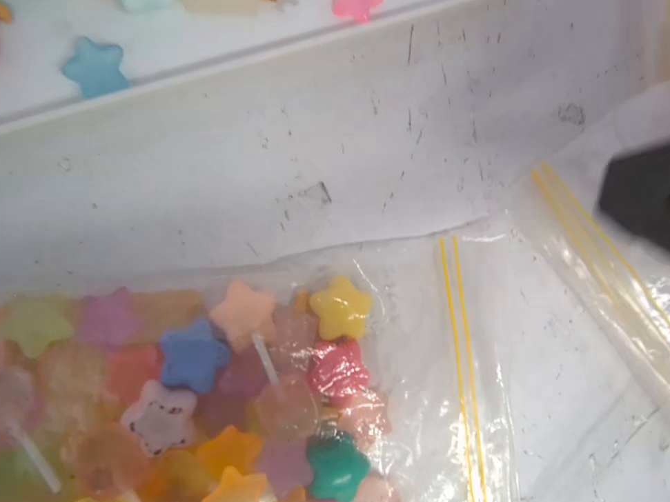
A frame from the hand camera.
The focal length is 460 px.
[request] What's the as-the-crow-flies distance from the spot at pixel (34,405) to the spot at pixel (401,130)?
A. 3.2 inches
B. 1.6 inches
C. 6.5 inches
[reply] C. 6.5 inches
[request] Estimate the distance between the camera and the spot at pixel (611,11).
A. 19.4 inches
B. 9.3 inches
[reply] B. 9.3 inches
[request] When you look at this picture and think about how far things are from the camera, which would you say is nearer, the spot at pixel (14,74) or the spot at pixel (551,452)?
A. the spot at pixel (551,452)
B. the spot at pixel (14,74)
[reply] B. the spot at pixel (14,74)
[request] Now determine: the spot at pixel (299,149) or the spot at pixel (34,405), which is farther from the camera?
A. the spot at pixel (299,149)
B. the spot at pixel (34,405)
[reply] A. the spot at pixel (299,149)
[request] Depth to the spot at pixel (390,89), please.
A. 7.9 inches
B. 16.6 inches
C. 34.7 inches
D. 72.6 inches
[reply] A. 7.9 inches
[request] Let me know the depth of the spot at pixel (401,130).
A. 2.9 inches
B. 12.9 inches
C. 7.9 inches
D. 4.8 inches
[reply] C. 7.9 inches
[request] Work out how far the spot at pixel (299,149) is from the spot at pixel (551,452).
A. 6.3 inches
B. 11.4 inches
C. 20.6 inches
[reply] A. 6.3 inches
